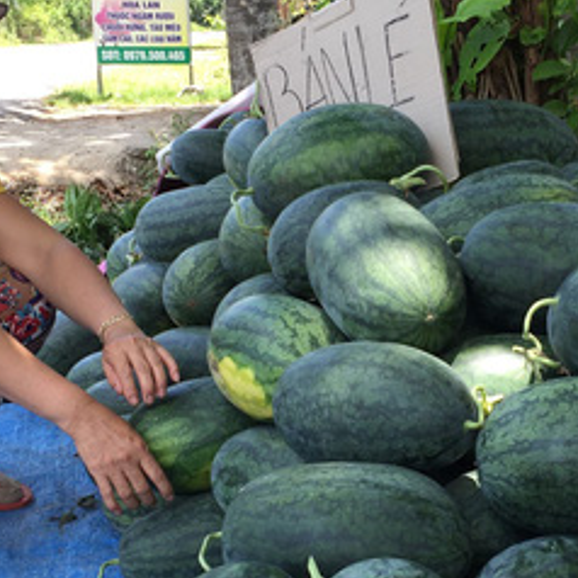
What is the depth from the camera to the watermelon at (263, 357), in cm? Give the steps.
Edges: (318, 307), (234, 407)
Actual span parallel to the image plane: about 28.9 cm
Span in pixels = sqrt((318 - 234)^2 + (407 - 307)^2) = 131 px
Focal length: about 1090 px
Distance from the camera = focal length * actual span / span in pixels = 1090 * 28.9 / 131 = 240.5 cm
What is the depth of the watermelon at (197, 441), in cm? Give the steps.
Edges: (150, 405), (208, 490)
Actual span parallel to the image plane: about 23.9 cm
Span in pixels = sqrt((208 - 150)^2 + (490 - 405)^2) = 103 px
Distance from the camera = focal length * actual span / span in pixels = 1090 * 23.9 / 103 = 252.9 cm
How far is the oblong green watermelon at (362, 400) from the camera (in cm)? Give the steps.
Edges: (274, 391), (479, 415)
Actual span parallel to the image plane: about 38.3 cm
Span in pixels = sqrt((479 - 274)^2 + (415 - 391)^2) = 206 px
Distance from the camera = focal length * actual span / span in pixels = 1090 * 38.3 / 206 = 202.7 cm
